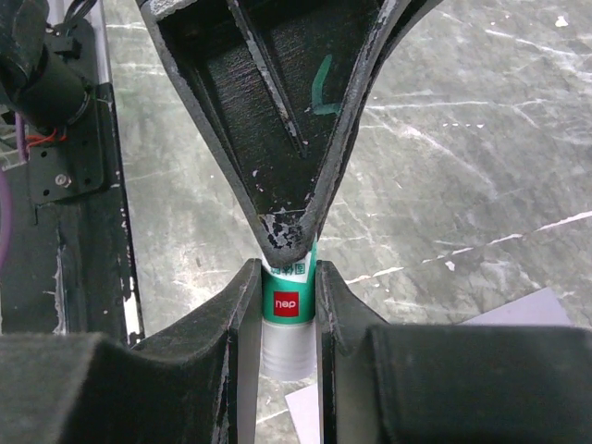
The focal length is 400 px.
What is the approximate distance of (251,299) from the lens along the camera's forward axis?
0.111 m

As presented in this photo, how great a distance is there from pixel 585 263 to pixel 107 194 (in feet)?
1.341

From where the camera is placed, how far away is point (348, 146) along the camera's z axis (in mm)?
120

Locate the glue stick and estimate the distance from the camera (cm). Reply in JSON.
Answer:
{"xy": [289, 305], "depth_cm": 13.6}

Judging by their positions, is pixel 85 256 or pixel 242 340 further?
pixel 85 256

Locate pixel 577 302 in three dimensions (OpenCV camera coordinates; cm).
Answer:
(21.5, 6.2, 29.7)

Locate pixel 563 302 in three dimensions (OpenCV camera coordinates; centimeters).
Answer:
(20.5, 6.2, 29.9)

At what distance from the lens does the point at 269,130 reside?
4.77 inches

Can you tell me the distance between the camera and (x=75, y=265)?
35.6cm

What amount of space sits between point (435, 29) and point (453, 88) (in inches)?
2.67

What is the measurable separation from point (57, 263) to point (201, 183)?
143mm

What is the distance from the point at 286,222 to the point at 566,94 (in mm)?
346

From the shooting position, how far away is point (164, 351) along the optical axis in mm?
70

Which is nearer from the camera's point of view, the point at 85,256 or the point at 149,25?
the point at 149,25

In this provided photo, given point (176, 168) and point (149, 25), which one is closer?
point (149, 25)

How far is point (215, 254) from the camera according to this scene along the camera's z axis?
345mm

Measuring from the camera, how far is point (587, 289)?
299 mm

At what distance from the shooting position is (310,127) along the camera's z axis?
0.119 metres
